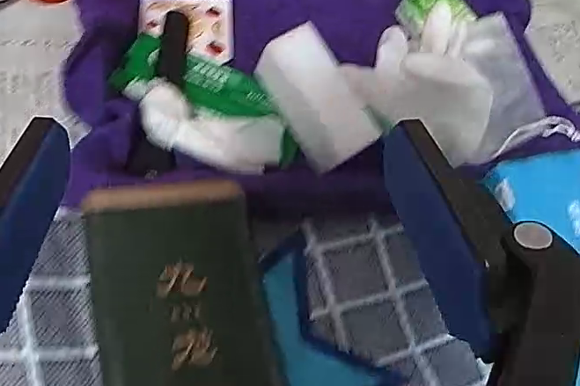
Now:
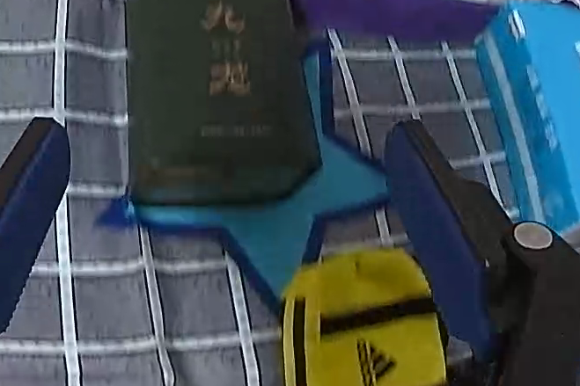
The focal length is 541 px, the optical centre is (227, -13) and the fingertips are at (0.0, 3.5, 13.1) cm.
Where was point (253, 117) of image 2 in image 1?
[220, 385]
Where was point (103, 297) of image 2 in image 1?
out of view
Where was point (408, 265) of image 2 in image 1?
out of view
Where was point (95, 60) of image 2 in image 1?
[59, 293]
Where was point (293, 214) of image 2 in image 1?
out of view
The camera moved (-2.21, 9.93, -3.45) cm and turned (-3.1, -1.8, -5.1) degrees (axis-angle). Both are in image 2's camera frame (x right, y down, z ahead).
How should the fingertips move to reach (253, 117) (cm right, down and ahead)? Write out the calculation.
In image 1: (220, 385)
Lens distortion: too large to triangulate
Estimated depth ~ 22.2 cm
Right of the camera ~ 1.1 cm
Down from the camera ~ 5.5 cm
From the fingertips = (right, down, depth) - fingertips = (1.1, 5.5, 22.2) - (0.0, 3.5, 13.1) = (1.1, 2.0, 9.1) cm
Between the fingers? no
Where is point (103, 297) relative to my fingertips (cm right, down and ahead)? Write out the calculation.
In image 1: out of view, so can't triangulate
Estimated depth ~ 21.0 cm
Right of the camera ~ -5.6 cm
Down from the camera ~ 14.0 cm
From the fingertips = (right, down, depth) - fingertips = (-5.6, 14.0, 21.0) - (0.0, 3.5, 13.1) = (-5.6, 10.5, 7.9) cm
Between the fingers? no
